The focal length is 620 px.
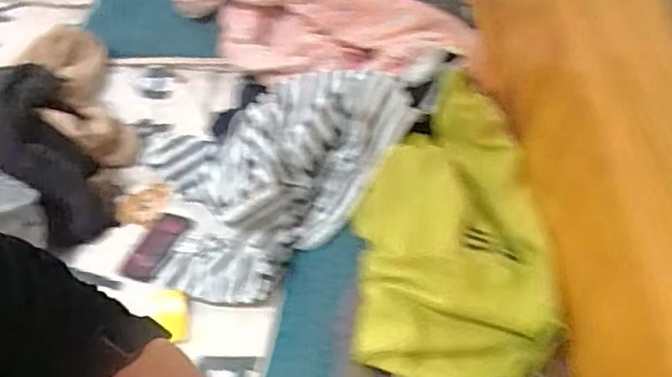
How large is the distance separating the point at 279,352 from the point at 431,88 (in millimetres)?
514

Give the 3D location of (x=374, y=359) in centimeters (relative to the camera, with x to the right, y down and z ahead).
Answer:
(4.7, 21.0, 75.6)

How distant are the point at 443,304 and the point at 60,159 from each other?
31.31 inches

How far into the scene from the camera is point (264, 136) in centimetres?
106.2

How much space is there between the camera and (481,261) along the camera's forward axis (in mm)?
841

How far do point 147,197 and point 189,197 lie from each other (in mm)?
98

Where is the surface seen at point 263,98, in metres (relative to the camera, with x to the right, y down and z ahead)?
(-0.128, -0.160, 1.123)

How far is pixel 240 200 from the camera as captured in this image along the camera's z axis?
39.37 inches

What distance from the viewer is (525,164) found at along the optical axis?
1.068 m

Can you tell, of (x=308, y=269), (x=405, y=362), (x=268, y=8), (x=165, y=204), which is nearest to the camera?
(x=405, y=362)

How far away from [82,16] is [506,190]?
122.3 cm

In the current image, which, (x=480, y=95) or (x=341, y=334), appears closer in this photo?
(x=341, y=334)

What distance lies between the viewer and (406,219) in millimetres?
956

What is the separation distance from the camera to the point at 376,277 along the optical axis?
0.819m

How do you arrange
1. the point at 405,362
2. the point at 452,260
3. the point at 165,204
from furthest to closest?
the point at 165,204 > the point at 452,260 > the point at 405,362

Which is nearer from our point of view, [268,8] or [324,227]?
[324,227]

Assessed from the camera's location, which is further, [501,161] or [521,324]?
[501,161]

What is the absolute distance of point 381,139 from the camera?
102.6cm

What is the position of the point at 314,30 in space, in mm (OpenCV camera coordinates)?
(-44, -341, 1354)

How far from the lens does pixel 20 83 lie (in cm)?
127.7

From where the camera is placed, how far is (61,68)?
1.500m

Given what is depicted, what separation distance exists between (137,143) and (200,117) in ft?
0.457

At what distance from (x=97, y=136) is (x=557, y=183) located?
2.921ft
